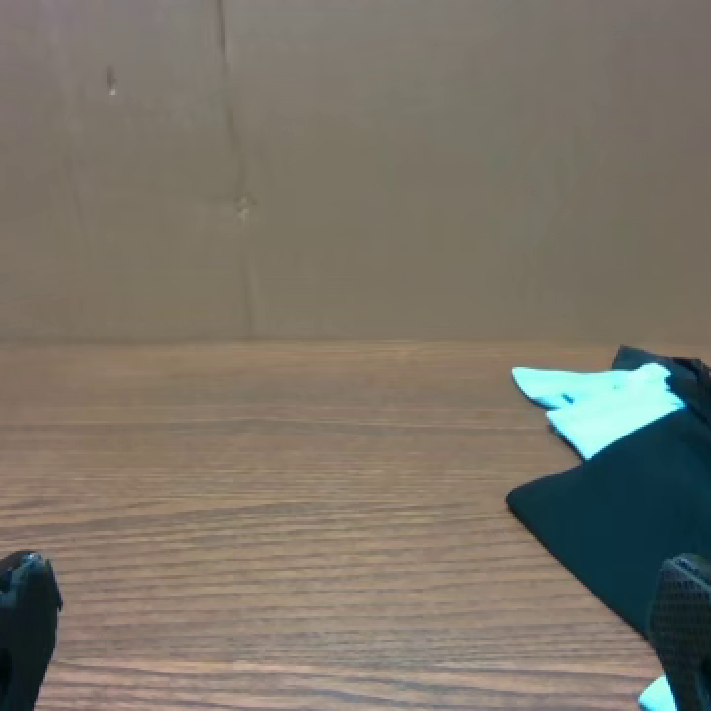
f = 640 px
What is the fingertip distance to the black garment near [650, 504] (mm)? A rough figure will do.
340 millimeters
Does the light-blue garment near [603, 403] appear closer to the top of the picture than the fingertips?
yes
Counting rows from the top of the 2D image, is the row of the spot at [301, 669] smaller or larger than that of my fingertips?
larger
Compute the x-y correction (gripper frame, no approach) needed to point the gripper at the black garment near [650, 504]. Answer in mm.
175 millimeters to the right; 169 millimeters down
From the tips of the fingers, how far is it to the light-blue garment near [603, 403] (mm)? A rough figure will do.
434 millimeters
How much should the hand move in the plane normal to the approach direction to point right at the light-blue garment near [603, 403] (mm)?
187 millimeters to the right; 165 millimeters down
